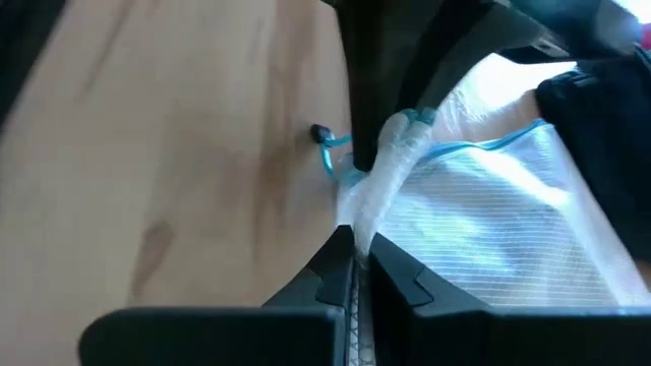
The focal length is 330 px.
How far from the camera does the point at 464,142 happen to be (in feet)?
0.761

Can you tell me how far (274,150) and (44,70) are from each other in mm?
99

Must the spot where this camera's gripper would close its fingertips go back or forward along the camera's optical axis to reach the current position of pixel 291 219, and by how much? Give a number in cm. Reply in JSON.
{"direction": "forward", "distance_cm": 5.0}

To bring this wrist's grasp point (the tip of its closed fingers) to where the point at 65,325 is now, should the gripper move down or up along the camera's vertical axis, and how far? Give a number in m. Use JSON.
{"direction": "down", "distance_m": 0.027}

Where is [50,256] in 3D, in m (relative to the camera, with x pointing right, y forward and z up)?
(-0.092, 0.109, -0.024)

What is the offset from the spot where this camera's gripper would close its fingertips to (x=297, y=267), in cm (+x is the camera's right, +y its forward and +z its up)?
(-2.3, 4.2, -2.0)

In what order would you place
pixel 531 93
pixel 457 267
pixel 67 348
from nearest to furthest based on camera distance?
1. pixel 67 348
2. pixel 457 267
3. pixel 531 93

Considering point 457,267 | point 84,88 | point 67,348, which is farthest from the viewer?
point 457,267

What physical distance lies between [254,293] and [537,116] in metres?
0.342

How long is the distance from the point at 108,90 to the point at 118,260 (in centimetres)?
7.4

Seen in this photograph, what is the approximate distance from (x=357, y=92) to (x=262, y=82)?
0.250 feet

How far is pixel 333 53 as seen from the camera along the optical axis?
0.225 metres

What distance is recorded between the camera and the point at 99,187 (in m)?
0.125

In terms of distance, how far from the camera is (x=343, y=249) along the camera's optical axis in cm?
8.3

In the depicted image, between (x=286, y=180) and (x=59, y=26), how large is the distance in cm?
11.9

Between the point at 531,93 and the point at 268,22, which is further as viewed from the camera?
the point at 531,93

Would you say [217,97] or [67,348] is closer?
[67,348]

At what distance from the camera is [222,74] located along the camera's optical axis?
173mm

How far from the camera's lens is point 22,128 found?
4.73 inches

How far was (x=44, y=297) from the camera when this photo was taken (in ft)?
0.344

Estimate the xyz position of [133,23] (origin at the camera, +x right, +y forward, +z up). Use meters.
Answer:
(-0.093, 0.160, 0.078)

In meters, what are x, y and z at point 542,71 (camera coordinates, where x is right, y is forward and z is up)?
(0.256, 0.384, 0.133)

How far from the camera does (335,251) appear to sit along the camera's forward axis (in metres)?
0.082

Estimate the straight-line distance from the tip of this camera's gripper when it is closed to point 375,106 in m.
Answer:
0.052

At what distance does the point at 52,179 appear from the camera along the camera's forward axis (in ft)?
0.388

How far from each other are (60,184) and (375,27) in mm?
126
